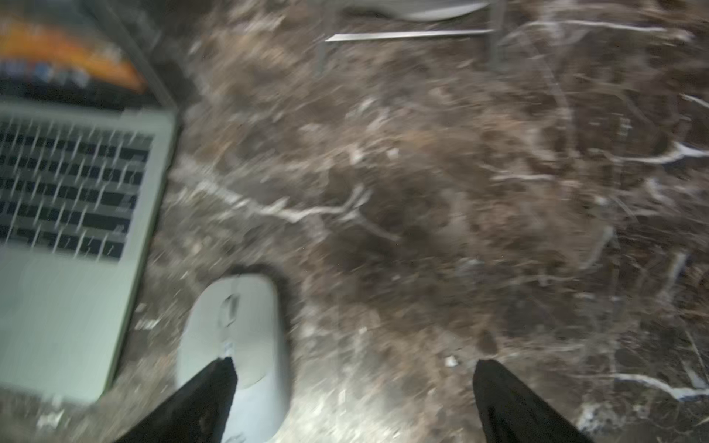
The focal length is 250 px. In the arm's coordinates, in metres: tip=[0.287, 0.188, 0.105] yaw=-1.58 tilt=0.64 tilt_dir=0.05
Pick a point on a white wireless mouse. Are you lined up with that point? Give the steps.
White wireless mouse: pixel (235, 322)
Spot straight below the gripper: (358, 323)
Error right in the image ≈ -0.080 m
Error up in the image ≈ 0.004 m
Image right, in the arm's axes = (cos(yaw), sin(yaw)) = (cos(-1.58), sin(-1.58)) = (-0.009, -1.000)
Image up, in the arm's axes = (-sin(yaw), cos(yaw)) = (1.000, -0.009)
Move = error right × image right + error up × image up = -0.080 × (-0.009, -1.000) + 0.004 × (1.000, -0.009) = (0.005, 0.080) m
Target = tip + move = (0.287, 0.188) + (0.005, 0.080) = (0.292, 0.268) m
Length of the move = √(0.005² + 0.080²) = 0.080 m
Lined up (within 0.02 m)? 0.080 ≥ 0.02, so no
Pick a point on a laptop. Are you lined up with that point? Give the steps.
Laptop: pixel (85, 160)
Spot straight below the gripper: (358, 323)
Error right in the image ≈ -0.228 m
Error up in the image ≈ 0.120 m
Image right, in the arm's axes = (cos(yaw), sin(yaw)) = (cos(-1.58), sin(-1.58)) = (-0.009, -1.000)
Image up, in the arm's axes = (-sin(yaw), cos(yaw)) = (1.000, -0.009)
Move = error right × image right + error up × image up = -0.228 × (-0.009, -1.000) + 0.120 × (1.000, -0.009) = (0.122, 0.227) m
Target = tip + move = (0.287, 0.188) + (0.122, 0.227) = (0.409, 0.415) m
Length of the move = √(0.122² + 0.227²) = 0.258 m
Lined up (within 0.02 m)? 0.258 ≥ 0.02, so no
